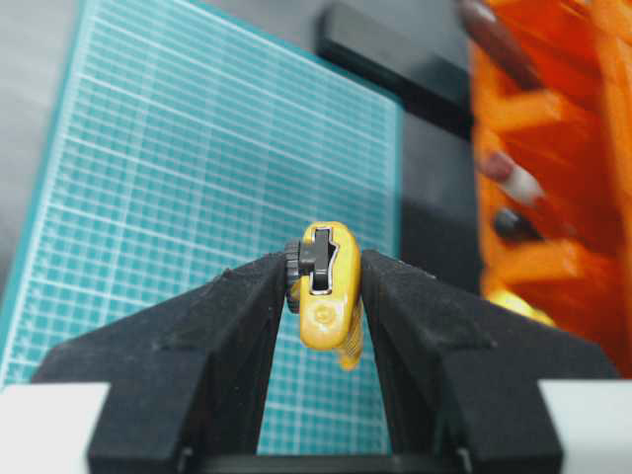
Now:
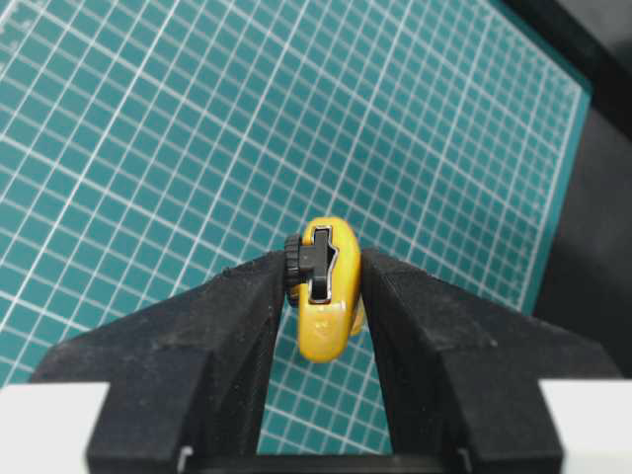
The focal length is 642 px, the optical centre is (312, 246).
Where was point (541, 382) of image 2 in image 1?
on the gripper
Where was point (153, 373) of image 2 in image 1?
on the gripper
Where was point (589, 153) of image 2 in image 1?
[411, 140]
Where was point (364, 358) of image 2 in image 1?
hidden
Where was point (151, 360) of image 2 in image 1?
on the gripper
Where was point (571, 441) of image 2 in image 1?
on the gripper
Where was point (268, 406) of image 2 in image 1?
hidden
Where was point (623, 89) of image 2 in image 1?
[420, 95]
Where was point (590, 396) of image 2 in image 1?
on the gripper
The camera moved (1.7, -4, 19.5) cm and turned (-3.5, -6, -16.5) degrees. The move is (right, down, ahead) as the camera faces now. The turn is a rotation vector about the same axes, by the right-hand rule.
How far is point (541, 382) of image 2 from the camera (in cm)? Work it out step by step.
Match in image 1: it moves with the camera, so can't triangulate
Depth by eye: about 7.9 cm
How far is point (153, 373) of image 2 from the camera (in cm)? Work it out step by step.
Match in image 1: it moves with the camera, so can't triangulate
Depth by eye: about 8.1 cm
